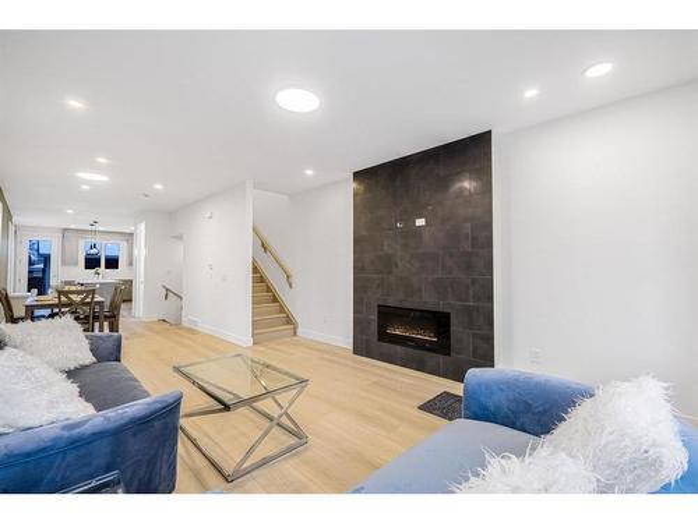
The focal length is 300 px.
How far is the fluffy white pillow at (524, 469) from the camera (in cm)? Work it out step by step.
Opposite edges: (452, 487), (596, 485)
Actual span ≈ 33.2 cm
Apparent span = sqrt((596 - 452)^2 + (487 - 485)^2) = 144 px
Distance = focal length * actual span / apparent span = 300 * 33.2 / 144 = 69.2 cm
